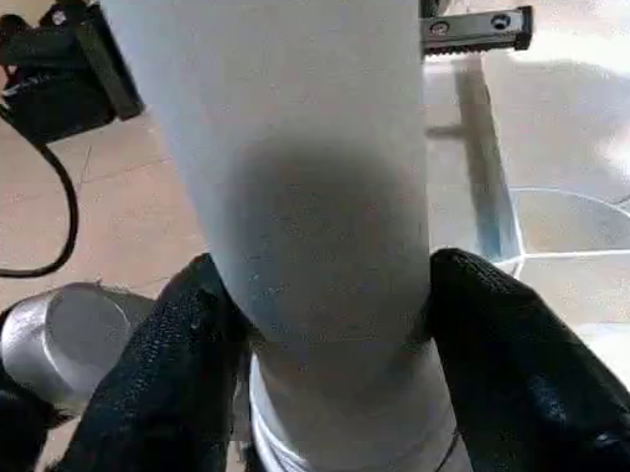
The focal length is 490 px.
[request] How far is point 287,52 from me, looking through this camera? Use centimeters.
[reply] 5.6cm.
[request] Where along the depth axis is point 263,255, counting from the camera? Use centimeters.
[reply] 7.4cm.
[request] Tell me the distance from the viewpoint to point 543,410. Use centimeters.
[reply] 6.5cm.
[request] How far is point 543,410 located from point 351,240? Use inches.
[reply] 1.3in.
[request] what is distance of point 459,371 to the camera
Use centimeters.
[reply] 8.6cm.
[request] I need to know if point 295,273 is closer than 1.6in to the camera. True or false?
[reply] False.
